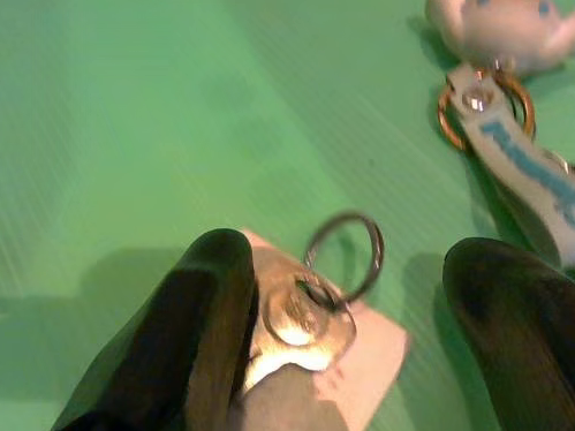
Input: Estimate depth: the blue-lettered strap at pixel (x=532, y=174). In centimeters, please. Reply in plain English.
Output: The camera is 10.8 cm from the blue-lettered strap at pixel (x=532, y=174).
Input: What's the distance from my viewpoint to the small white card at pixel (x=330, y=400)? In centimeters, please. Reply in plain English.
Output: The depth is 9.3 cm.
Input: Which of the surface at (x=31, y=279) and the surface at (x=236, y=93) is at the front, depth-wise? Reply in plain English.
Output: The surface at (x=31, y=279) is closer.
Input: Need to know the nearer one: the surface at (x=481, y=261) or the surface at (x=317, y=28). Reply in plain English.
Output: It's the surface at (x=481, y=261).
